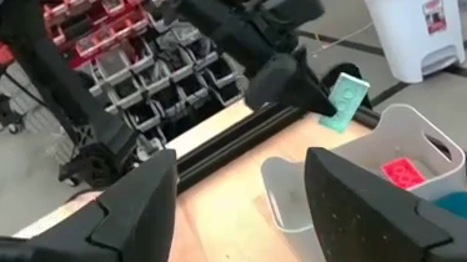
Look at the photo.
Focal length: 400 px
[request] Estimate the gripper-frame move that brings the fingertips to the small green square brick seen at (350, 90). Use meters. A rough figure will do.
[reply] 0.15 to the right, 0.09 down and 0.31 forward
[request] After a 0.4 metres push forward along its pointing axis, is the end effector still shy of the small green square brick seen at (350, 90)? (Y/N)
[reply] N.
